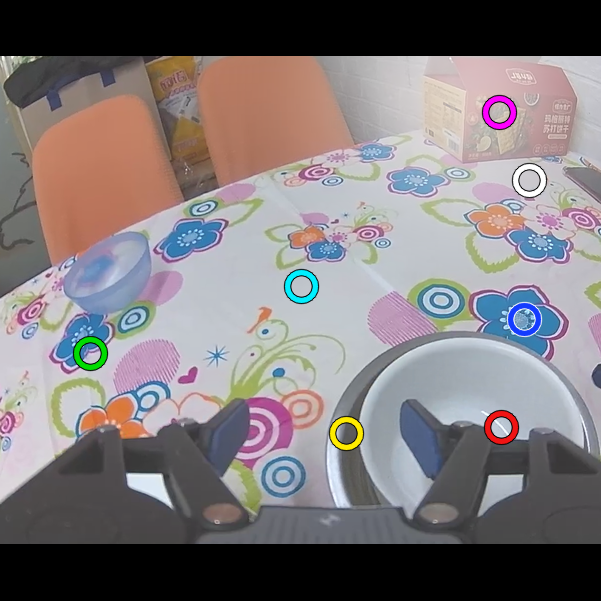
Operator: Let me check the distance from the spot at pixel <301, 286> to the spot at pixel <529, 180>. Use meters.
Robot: My estimate is 0.344 m.
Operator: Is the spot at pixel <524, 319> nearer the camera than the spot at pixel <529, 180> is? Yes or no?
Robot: yes
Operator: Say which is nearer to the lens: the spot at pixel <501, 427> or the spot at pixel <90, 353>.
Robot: The spot at pixel <501, 427> is nearer.
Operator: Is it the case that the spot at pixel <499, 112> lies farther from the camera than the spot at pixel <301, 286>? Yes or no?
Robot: yes
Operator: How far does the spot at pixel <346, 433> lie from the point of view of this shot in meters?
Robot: Maybe 0.158 m.
